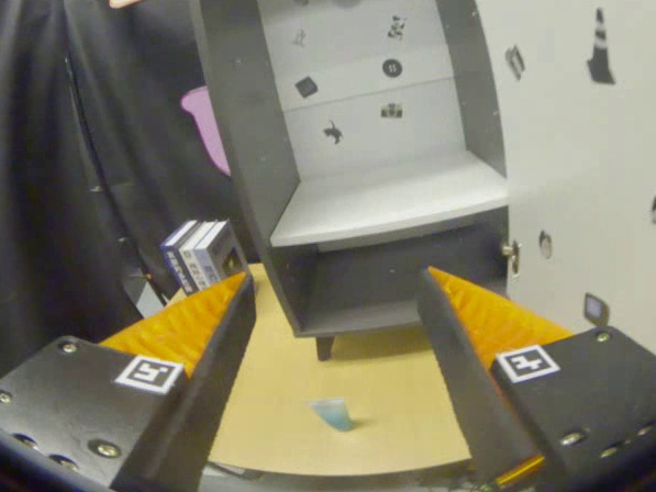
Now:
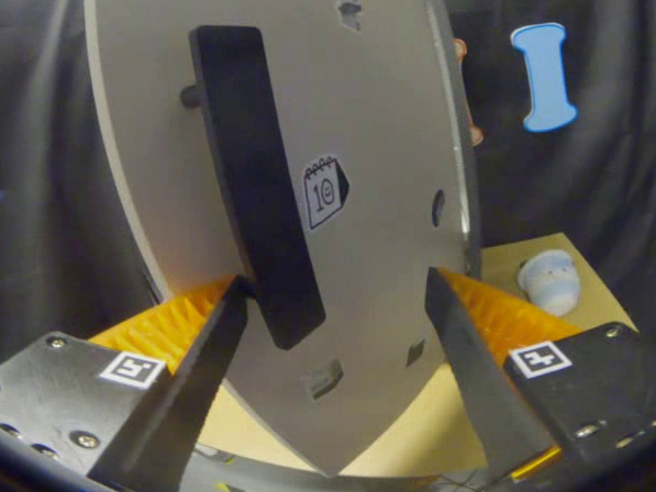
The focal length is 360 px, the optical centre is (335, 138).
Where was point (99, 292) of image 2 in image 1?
[81, 313]
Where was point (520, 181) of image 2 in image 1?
hidden
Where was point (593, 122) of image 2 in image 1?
hidden
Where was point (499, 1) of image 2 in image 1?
out of view
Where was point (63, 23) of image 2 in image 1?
[22, 5]
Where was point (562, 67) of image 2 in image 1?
hidden
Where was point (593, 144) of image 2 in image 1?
hidden
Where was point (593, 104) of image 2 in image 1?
hidden
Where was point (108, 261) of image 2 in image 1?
[83, 277]
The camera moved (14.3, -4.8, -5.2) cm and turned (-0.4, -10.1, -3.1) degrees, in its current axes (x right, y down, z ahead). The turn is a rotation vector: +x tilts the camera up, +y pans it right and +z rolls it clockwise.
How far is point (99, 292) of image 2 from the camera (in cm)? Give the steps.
Same point in image 1: (81, 313)
Lens distortion: too large to triangulate
Depth by eye ~ 88.5 cm
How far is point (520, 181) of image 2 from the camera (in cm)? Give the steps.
Same point in image 1: hidden, so can't triangulate
Depth by eye ~ 90.0 cm
